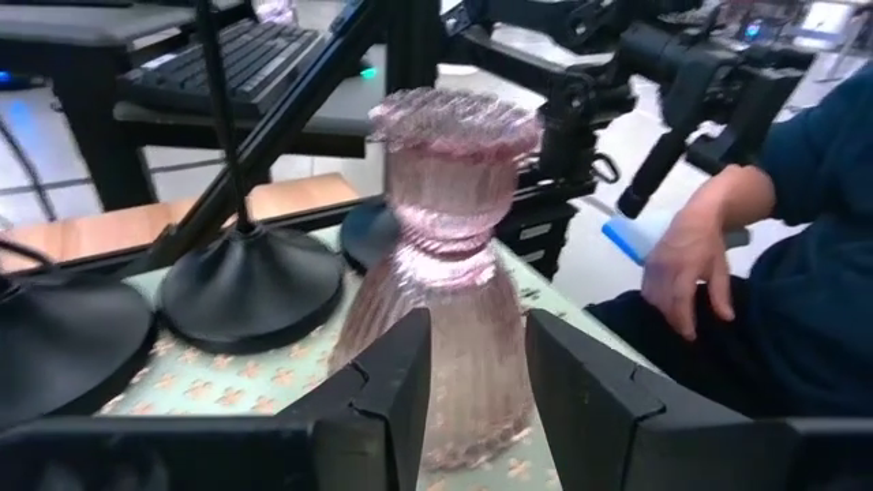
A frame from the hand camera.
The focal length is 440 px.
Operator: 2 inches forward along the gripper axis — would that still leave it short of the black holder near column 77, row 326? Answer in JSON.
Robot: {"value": false}
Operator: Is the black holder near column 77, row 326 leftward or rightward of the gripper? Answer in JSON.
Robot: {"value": "left"}
